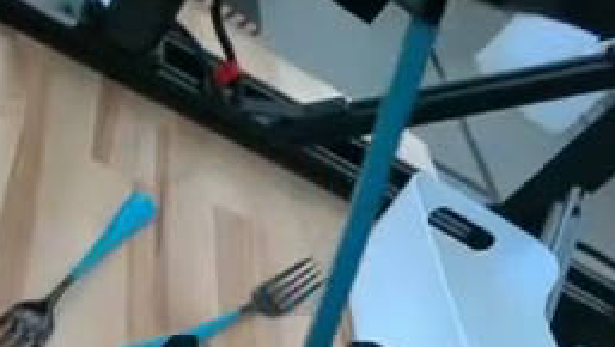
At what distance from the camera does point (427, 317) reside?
43.9cm

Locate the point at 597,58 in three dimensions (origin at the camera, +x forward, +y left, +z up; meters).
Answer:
(0.598, -0.205, 0.081)

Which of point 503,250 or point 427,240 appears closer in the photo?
point 427,240

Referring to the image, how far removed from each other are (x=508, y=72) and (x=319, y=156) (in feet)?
0.486

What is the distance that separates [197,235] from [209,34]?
0.825 feet

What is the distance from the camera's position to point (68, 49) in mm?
510

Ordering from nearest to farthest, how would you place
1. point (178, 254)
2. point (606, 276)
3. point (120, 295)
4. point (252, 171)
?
point (120, 295)
point (178, 254)
point (252, 171)
point (606, 276)

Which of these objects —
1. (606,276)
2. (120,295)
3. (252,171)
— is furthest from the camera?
(606,276)

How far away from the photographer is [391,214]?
51.9 cm

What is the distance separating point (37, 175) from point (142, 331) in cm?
10.6

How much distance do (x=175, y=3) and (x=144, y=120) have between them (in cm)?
8.0

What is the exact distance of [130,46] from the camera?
52.7 centimetres

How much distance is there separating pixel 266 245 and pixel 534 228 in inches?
9.97

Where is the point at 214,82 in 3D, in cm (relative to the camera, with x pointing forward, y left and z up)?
(56.5, 6.9, 6.5)

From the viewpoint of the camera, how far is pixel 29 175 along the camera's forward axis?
406 mm

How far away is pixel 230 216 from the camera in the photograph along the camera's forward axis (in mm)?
502

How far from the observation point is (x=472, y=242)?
0.574m

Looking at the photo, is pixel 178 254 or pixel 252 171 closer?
pixel 178 254

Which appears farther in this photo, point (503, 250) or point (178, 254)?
point (503, 250)

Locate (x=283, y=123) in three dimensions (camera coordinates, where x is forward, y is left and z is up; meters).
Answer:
(0.580, 0.020, 0.036)

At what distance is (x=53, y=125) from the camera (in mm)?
449

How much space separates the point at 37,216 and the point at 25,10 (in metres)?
0.171

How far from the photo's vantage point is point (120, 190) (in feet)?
1.469
